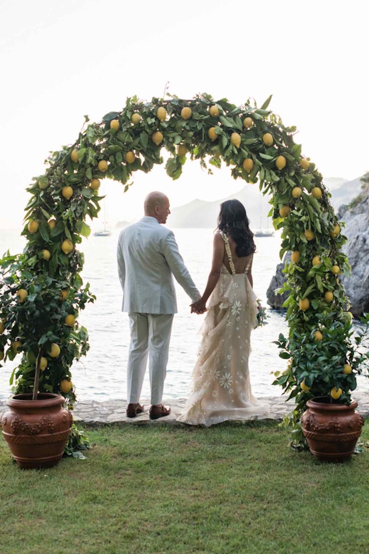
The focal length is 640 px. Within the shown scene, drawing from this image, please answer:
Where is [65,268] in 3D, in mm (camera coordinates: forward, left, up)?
(4921, 910, 65)

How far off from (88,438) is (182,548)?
218 centimetres

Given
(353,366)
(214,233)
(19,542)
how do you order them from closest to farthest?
(19,542)
(353,366)
(214,233)

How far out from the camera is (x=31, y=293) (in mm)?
4510

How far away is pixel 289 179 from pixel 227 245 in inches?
36.7

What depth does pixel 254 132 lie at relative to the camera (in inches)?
197

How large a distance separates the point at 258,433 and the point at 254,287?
83.0ft

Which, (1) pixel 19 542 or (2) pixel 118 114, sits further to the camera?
(2) pixel 118 114

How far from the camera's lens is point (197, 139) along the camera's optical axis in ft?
16.6

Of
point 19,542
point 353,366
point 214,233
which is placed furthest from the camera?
point 214,233

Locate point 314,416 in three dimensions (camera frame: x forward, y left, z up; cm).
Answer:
(467, -94, -101)

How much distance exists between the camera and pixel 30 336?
4.61 meters

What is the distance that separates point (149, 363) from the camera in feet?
19.6

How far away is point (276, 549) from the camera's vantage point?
3.34 meters

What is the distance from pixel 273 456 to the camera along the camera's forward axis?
4.84 metres

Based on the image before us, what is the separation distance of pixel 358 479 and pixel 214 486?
0.98m

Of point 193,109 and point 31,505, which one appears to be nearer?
point 31,505

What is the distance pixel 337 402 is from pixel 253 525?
54.8 inches

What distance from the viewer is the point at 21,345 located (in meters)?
4.64

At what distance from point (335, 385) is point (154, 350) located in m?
1.77

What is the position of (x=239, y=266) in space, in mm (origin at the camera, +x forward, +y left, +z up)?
(5747, -492, 92)

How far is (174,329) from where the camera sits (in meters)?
16.8
